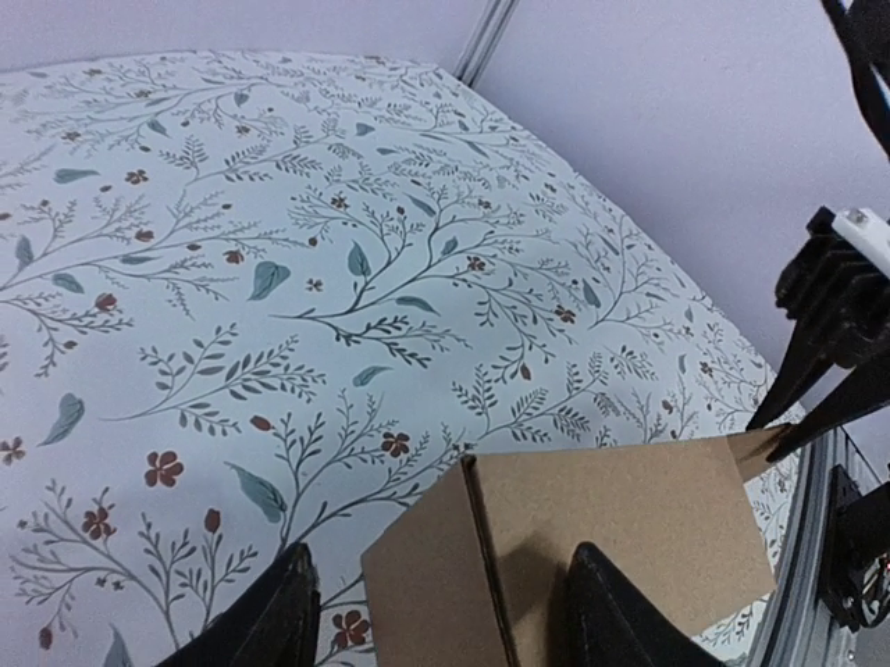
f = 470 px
Seen from the wrist camera, the cardboard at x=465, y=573 sits off the gripper axis vertically, at 3 mm down.
With respect to the gripper tips, the lateral displacement of the cardboard is 5 mm right.
